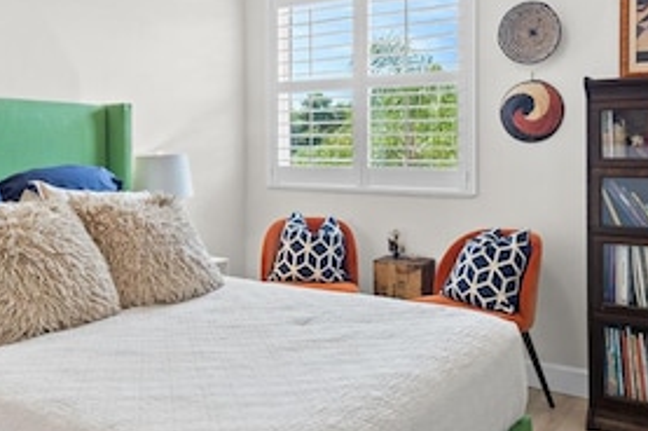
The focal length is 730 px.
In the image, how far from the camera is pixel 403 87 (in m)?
4.00

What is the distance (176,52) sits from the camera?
4.02 metres

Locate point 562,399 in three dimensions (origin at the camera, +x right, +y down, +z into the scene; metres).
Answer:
(1.10, 0.84, 3.63)

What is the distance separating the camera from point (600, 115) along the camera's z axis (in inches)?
124

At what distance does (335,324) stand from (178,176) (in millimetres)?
1566

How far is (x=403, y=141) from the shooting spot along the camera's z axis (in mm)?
4026

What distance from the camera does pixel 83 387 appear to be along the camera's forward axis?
1636mm

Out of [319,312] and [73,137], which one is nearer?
[319,312]

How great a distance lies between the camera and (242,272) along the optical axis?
4595mm

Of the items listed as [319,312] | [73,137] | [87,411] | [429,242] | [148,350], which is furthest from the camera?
[429,242]

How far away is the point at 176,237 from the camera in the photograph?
8.77 ft

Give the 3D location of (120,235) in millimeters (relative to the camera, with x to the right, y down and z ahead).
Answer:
(-715, 65, 2534)

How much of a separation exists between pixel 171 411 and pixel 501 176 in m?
2.58

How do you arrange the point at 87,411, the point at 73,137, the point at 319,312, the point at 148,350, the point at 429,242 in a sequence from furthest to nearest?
1. the point at 429,242
2. the point at 73,137
3. the point at 319,312
4. the point at 148,350
5. the point at 87,411

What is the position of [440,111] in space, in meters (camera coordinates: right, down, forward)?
(0.61, -0.56, 3.89)

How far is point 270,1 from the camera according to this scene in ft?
14.4

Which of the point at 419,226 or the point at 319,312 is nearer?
the point at 319,312

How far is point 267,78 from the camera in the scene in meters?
4.43

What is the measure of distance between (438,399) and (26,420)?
0.93 metres

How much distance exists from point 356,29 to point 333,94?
15.8 inches

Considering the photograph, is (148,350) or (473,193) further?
(473,193)

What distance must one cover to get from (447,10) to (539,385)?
1.92m

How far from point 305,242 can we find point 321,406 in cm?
244
